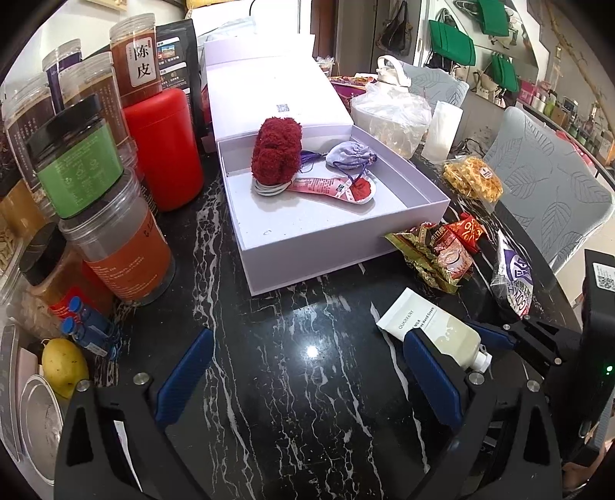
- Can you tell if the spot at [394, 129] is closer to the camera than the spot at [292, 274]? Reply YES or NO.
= NO.
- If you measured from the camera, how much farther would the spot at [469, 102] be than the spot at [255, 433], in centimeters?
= 132.5
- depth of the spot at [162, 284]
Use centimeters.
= 19.7
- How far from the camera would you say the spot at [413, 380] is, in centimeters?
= 15.9
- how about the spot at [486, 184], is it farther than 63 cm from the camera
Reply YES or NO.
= NO.
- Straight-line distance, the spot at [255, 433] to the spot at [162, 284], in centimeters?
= 15.7
